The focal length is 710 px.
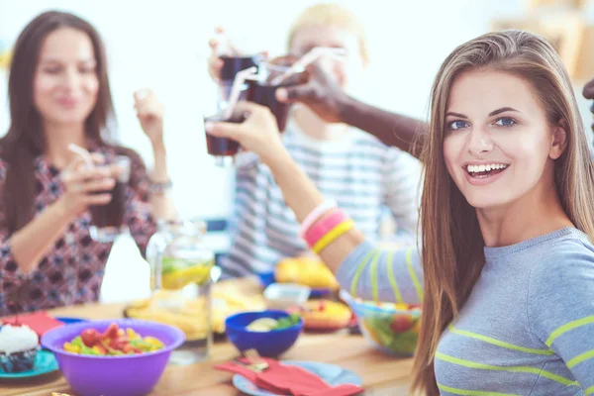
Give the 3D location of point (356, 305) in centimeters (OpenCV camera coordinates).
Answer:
(13, 24, 160)

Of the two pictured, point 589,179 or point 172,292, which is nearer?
point 589,179

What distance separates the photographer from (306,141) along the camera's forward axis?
2703 mm

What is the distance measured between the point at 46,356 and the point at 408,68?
327 centimetres

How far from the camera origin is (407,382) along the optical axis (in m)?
1.44

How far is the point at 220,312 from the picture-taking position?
172 cm

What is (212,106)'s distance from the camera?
5.24 ft

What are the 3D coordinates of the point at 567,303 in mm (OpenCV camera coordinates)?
(368, 143, 967)

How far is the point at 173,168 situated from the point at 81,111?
168 cm

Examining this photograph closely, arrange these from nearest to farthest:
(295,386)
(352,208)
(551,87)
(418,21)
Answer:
(551,87), (295,386), (352,208), (418,21)

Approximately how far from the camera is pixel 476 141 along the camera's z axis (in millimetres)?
1107

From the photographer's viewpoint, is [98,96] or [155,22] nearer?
[98,96]

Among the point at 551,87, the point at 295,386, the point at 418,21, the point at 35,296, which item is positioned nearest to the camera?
the point at 551,87

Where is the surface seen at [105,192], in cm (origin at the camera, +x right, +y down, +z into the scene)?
(-52, -1, 194)

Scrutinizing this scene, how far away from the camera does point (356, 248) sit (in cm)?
155

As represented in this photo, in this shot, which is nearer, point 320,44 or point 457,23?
point 320,44

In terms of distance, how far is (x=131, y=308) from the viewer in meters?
1.68

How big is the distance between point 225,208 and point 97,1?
1.32 metres

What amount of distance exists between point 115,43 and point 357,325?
253 centimetres

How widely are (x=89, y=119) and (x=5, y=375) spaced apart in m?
1.27

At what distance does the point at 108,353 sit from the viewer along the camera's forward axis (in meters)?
1.32

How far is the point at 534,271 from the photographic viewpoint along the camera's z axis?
41.7 inches

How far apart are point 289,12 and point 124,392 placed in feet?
10.2
